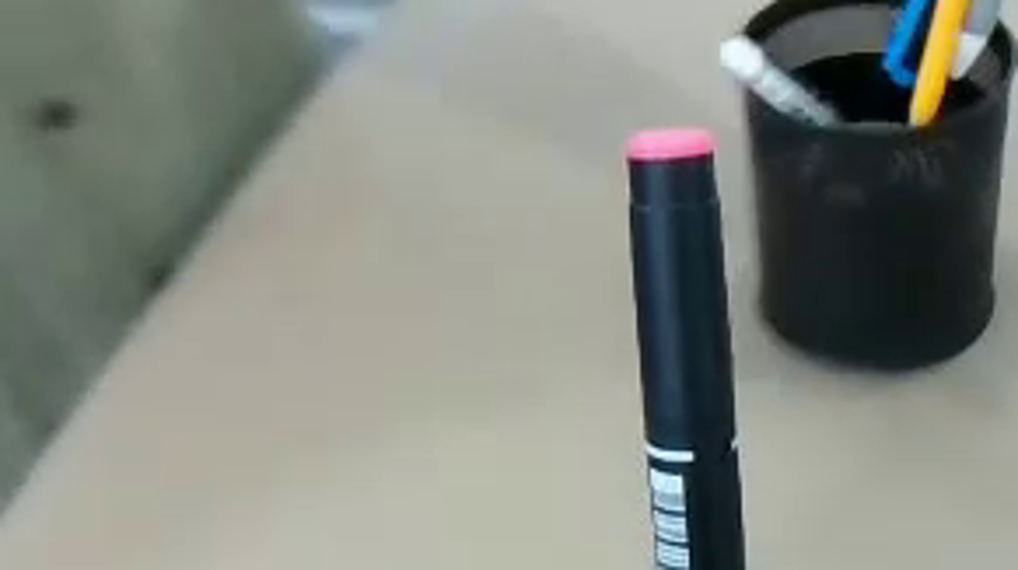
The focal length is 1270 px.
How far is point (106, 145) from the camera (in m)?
0.471
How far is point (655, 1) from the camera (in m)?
0.554
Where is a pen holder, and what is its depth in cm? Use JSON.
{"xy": [879, 211], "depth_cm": 35.5}
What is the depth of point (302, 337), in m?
0.440
